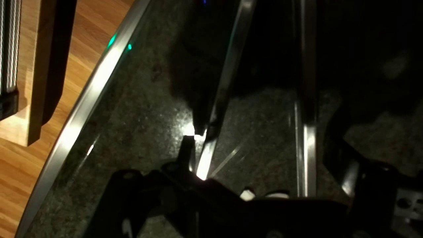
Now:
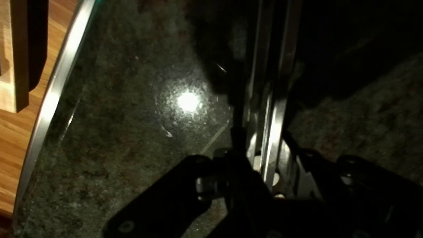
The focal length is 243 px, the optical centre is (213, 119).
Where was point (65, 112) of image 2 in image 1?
[76, 161]
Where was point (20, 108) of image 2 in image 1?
[32, 141]
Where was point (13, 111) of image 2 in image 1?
[24, 144]
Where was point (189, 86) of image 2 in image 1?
hidden
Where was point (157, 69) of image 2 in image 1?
[164, 129]
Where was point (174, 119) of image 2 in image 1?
hidden
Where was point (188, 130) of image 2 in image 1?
hidden
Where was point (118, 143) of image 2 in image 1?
hidden
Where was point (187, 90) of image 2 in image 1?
hidden
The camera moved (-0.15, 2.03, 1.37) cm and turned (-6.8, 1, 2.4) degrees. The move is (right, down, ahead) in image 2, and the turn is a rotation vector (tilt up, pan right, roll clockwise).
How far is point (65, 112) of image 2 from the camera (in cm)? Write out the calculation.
Match in image 1: (76, 161)
Lens distortion: small
Without the rotation = (76, 161) rotated by (6.8, -1, -2.4) degrees = (74, 138)
Parallax in y = 138 - 112 = 26 px
Pixels from centre = 138 - 119 = 19 px
Depth = (focal length * move down - pixels from centre * move ahead) / parallax = (243 * 2.03 - 19 * 1.37) / 26 = (493.29 - 26.03) / 26 = 467.26 / 26 = 18.0 cm
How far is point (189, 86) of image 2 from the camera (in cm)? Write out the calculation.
Match in image 1: hidden, so can't triangulate
Estimated depth ≈ 16.5 cm
